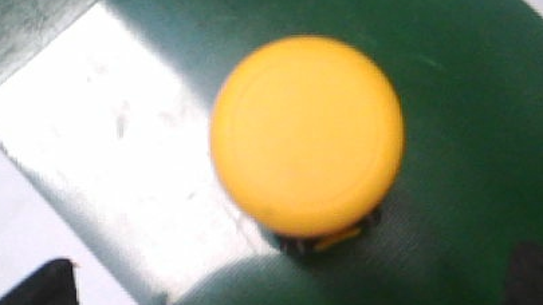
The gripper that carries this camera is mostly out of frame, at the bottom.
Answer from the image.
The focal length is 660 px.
Q: Which way, up or down in the wrist camera picture, should the jaws move so they point straight at the yellow button? Answer in a sentence.
A: Nudge it up.
Q: i need the depth for the yellow button
A rough figure will do. Tell me briefly.
A: Somewhere near 5 inches.
